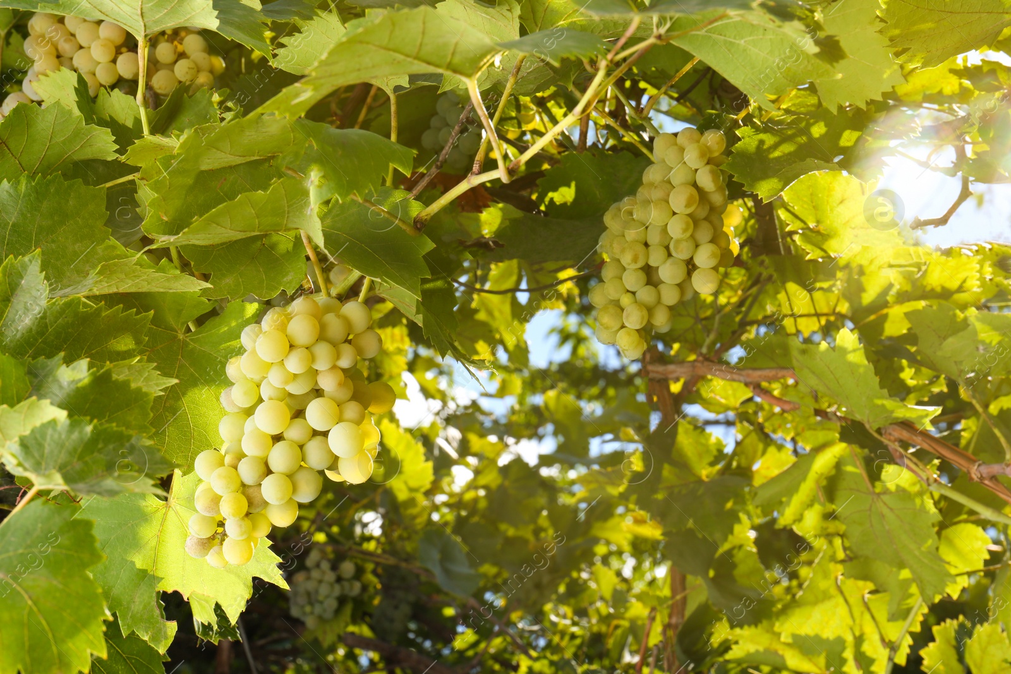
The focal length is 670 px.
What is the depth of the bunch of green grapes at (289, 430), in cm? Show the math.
Endpoints: (329, 295), (240, 565)
Physical span ≈ 21.2 cm
Span in pixels = √((329 - 240)² + (565 - 295)²) = 284 px
Distance from the camera = focal length × physical span / span in pixels = 670 × 21.2 / 284 = 50.0 cm
